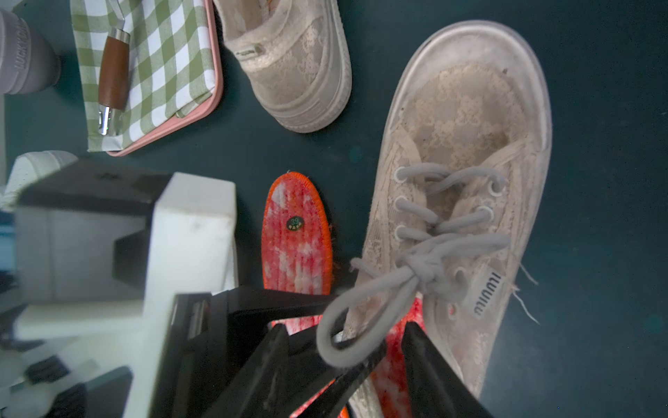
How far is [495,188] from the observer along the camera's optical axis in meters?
0.125

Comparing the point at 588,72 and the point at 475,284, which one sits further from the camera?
the point at 588,72

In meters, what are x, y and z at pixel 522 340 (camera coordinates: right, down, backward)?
(0.125, 0.085, -0.158)

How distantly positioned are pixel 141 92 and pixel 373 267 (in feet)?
1.193

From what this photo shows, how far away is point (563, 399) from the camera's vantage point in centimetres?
14.9

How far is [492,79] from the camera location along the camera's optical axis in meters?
0.129

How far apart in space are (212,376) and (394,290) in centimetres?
8.1

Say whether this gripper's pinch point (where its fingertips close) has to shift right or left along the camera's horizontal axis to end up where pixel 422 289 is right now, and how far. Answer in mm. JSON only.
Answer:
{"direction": "right", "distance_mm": 37}

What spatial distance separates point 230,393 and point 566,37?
0.249 metres

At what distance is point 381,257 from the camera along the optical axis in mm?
139

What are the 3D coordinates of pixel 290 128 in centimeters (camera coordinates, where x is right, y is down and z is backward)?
(-4.1, -6.3, -20.7)

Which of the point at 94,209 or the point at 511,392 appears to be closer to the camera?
the point at 94,209

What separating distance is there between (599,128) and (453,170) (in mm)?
97

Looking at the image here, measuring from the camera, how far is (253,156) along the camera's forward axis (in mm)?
246

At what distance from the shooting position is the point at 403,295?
9.7 cm

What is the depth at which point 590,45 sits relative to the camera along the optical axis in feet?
0.485

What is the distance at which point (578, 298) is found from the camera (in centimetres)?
14.7

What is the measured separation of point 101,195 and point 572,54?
0.250 meters

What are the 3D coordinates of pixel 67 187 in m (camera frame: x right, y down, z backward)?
(-0.071, -0.005, -0.062)

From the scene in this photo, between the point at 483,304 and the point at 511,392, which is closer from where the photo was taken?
the point at 483,304

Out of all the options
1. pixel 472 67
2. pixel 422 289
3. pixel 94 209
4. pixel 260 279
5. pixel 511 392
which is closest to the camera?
pixel 94 209

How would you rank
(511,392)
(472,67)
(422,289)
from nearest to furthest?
(422,289) < (472,67) < (511,392)

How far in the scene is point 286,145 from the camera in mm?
231

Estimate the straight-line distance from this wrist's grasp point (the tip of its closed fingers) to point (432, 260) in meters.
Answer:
0.051

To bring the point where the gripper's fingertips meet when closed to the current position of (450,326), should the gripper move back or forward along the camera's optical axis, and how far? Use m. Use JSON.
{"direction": "forward", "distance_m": 0.024}

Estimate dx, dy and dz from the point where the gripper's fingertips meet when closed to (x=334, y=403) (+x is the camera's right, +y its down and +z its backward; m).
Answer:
(-0.002, 0.041, -0.021)

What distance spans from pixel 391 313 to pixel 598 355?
15.3 cm
